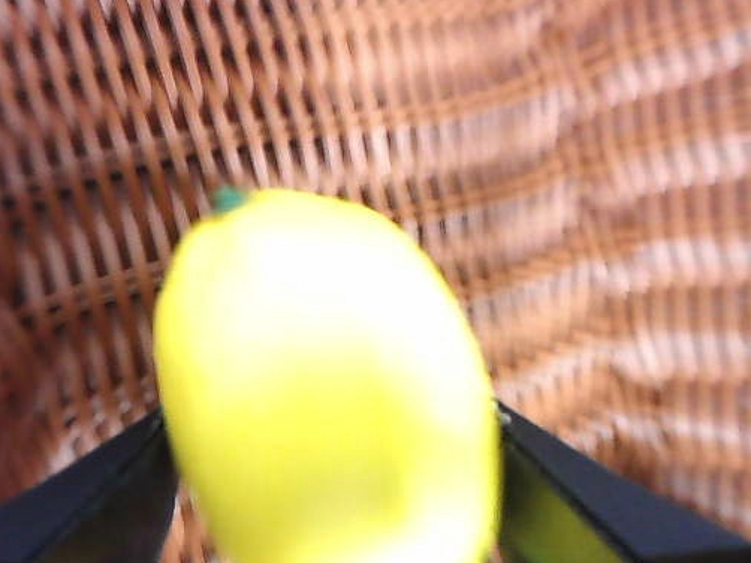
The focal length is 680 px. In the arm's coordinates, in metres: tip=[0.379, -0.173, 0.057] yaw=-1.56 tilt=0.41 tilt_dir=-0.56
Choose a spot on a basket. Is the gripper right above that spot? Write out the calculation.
Basket: at (591, 147)
Going straight down, the gripper lands at: (336, 445)
Gap right in the image ≈ 0.070 m
Gap up in the image ≈ 0.060 m
Image right, in the arm's axes = (cos(yaw), sin(yaw)) = (cos(-1.56), sin(-1.56)) = (0.011, -1.000)
Image up, in the arm's axes = (-sin(yaw), cos(yaw)) = (1.000, 0.011)
Move = gap right × image right + gap up × image up = 0.070 × (0.011, -1.000) + 0.060 × (1.000, 0.011) = (0.061, -0.069) m
Goal = tip + move = (0.379, -0.173) + (0.061, -0.069) = (0.440, -0.242) m
Distance to move = √(0.061² + (-0.069)²) = 0.092 m
Lined up (within 0.02 m)? 0.092 ≥ 0.02, so no
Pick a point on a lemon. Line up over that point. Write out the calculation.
Lemon: at (328, 403)
Going straight down, the gripper lands at: (336, 445)
Gap right in the image ≈ -0.008 m
Gap up in the image ≈ 0.013 m
Image right, in the arm's axes = (cos(yaw), sin(yaw)) = (cos(-1.56), sin(-1.56)) = (0.011, -1.000)
Image up, in the arm's axes = (-sin(yaw), cos(yaw)) = (1.000, 0.011)
Move = gap right × image right + gap up × image up = -0.008 × (0.011, -1.000) + 0.013 × (1.000, 0.011) = (0.013, 0.008) m
Goal = tip + move = (0.379, -0.173) + (0.013, 0.008) = (0.392, -0.165) m
Distance to move = √(0.013² + 0.008²) = 0.015 m
Lined up before moving (within 0.02 m)? 0.015 < 0.02, so yes
